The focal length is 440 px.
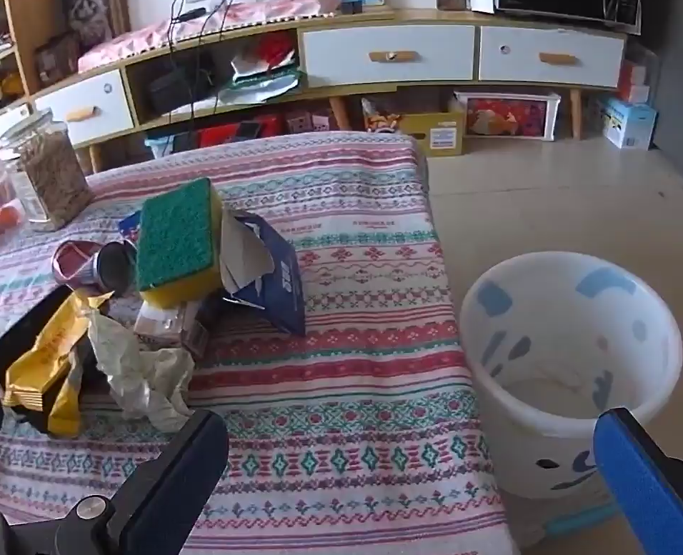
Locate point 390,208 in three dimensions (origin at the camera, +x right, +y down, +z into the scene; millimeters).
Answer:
(50, -72, 455)

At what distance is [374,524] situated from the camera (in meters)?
0.202

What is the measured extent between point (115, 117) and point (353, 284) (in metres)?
1.169

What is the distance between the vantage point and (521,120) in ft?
4.101

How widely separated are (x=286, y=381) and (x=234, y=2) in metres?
1.364

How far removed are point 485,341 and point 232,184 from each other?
34.5cm

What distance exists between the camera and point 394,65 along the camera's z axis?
1.114 meters

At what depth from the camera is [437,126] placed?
1224mm

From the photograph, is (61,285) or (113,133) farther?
(113,133)

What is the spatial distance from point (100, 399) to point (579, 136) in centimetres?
160.7

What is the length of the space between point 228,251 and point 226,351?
7.6cm

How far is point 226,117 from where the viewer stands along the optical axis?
1.265 meters

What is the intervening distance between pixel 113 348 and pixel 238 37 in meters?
1.230

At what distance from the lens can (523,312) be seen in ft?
1.357

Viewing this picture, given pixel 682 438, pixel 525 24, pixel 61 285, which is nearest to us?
pixel 61 285

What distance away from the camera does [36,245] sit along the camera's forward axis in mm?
468

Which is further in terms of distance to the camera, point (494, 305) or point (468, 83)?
point (468, 83)

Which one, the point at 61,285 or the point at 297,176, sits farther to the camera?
the point at 297,176

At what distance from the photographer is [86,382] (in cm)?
29.4

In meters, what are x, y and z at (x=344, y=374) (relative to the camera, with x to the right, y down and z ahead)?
(0.001, 0.064, 0.286)

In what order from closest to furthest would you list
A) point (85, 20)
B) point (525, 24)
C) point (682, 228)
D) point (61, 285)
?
1. point (61, 285)
2. point (682, 228)
3. point (525, 24)
4. point (85, 20)

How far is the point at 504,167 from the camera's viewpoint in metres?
1.219

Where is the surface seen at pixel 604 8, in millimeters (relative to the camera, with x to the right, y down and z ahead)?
(721, -799, 928)
